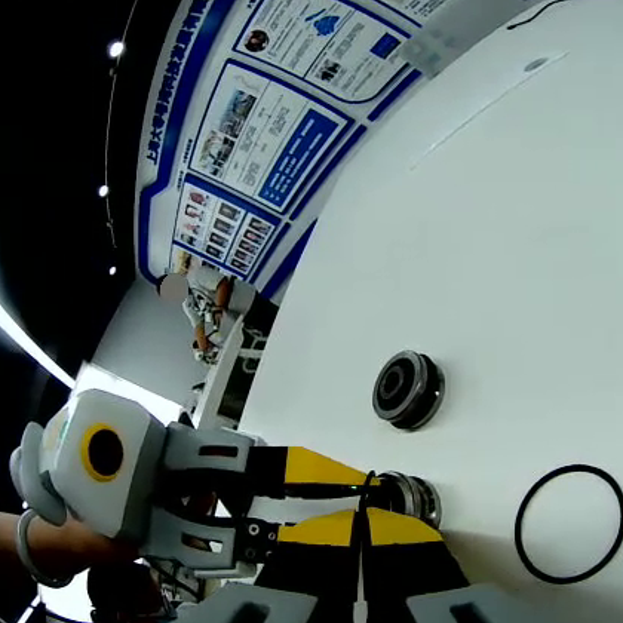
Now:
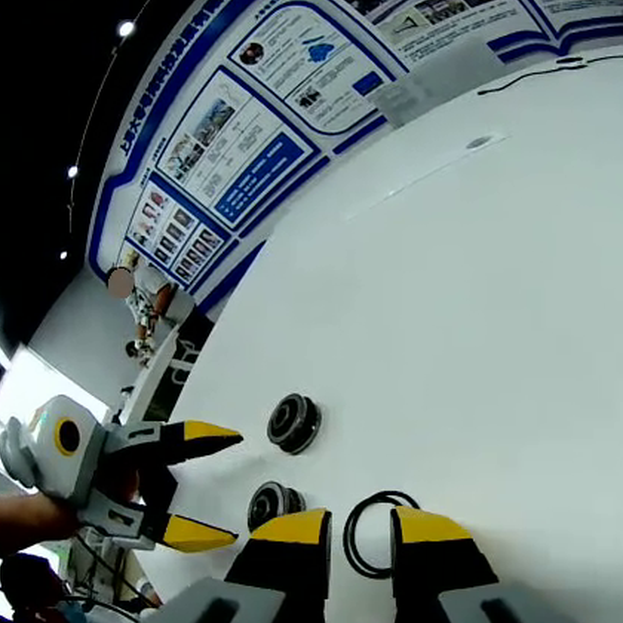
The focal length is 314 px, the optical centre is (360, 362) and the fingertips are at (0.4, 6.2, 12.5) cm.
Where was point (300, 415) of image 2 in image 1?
[419, 378]
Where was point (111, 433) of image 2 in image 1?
[175, 437]
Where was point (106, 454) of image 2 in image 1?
[166, 470]
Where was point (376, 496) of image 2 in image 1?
[550, 473]
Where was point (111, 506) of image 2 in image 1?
[185, 528]
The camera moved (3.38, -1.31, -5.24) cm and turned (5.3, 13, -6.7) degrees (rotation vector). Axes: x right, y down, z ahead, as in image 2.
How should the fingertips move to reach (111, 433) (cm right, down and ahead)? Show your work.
In image 1: (175, 437)
Lens distortion: too large to triangulate
Estimated depth ≈ 20.1 cm
Right of the camera ≈ -21.2 cm
Down from the camera ≈ 6.1 cm
From the fingertips = (right, down, depth) - fingertips = (-21.2, 6.1, 20.1) - (0.4, 6.2, 12.5) = (-21.6, -0.1, 7.6) cm
Between the fingers? no
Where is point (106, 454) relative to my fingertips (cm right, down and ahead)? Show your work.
In image 1: (166, 470)
Lens distortion: too large to triangulate
Estimated depth ≈ 18.4 cm
Right of the camera ≈ -20.6 cm
Down from the camera ≈ 7.5 cm
From the fingertips = (right, down, depth) - fingertips = (-20.6, 7.5, 18.4) - (0.4, 6.2, 12.5) = (-21.0, 1.3, 5.9) cm
Between the fingers? no
